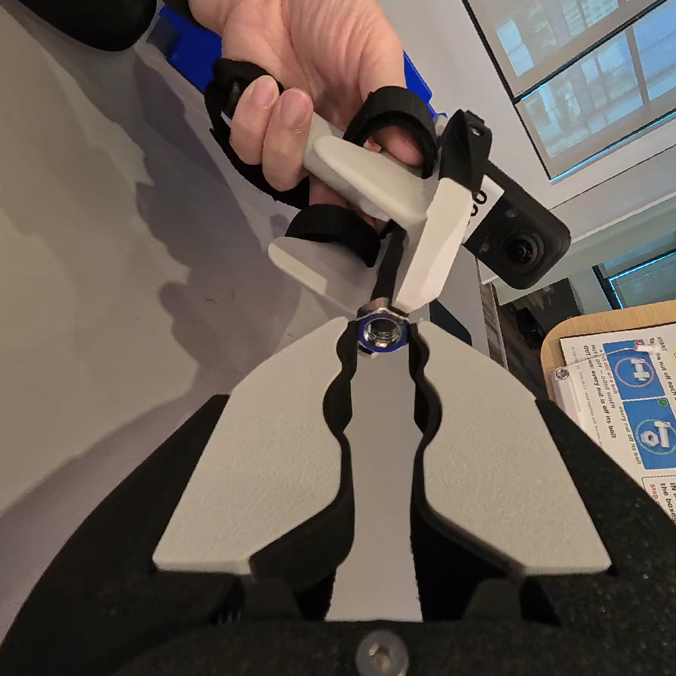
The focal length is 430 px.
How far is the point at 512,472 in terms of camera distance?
73mm

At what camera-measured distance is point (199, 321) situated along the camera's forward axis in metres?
0.28

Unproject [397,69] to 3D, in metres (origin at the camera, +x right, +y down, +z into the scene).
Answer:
(0.027, -0.114, 0.187)

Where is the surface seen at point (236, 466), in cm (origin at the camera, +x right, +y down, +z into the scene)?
(-1.8, 2.3, 7.9)

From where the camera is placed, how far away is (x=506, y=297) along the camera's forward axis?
3647 mm

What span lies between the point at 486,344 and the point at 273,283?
440mm

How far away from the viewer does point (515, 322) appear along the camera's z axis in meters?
3.91

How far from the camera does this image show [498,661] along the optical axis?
0.148 ft

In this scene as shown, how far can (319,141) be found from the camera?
0.15 m

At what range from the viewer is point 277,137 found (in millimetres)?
190

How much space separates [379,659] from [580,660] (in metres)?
0.02

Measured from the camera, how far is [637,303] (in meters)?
4.27

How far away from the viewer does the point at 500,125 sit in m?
2.88

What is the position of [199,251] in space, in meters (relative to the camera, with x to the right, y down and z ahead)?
(-0.090, -0.057, 0.304)
